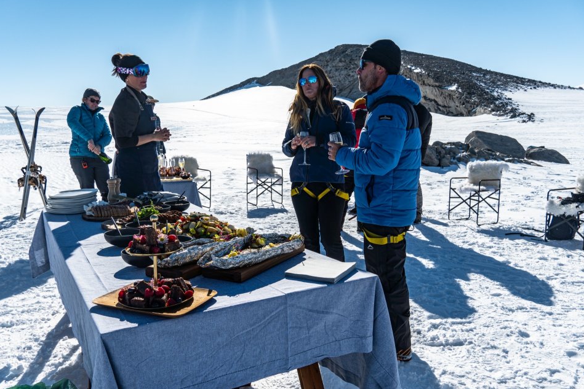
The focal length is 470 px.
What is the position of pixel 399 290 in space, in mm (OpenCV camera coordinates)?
(694, 622, 3054)

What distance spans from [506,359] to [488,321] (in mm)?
682

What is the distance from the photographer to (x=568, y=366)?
3201mm

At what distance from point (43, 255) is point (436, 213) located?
6625mm

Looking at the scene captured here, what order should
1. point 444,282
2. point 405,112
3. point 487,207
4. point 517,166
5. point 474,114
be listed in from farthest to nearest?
point 474,114 → point 517,166 → point 487,207 → point 444,282 → point 405,112

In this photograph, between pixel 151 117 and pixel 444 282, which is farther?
pixel 444 282

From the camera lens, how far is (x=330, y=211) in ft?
12.0

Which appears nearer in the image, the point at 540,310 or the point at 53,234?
the point at 53,234

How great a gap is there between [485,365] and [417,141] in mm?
1613

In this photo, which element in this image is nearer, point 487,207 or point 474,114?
point 487,207

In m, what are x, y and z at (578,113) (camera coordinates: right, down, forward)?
(20.72, -5.87, 34.15)

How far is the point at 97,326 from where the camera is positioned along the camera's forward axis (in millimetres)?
1605

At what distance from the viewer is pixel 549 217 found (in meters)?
6.69

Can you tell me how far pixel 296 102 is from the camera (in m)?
3.83

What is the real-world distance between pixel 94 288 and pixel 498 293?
390 cm

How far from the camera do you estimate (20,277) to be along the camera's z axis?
16.7ft

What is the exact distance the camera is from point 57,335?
12.1ft

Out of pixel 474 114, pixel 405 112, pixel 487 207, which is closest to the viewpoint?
pixel 405 112

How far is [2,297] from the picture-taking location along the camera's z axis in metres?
4.53

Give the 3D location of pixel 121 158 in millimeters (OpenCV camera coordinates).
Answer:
(-1462, -312, 4070)

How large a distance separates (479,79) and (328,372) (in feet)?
188

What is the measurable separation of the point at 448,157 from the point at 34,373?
13.6 metres

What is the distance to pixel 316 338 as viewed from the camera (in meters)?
2.04
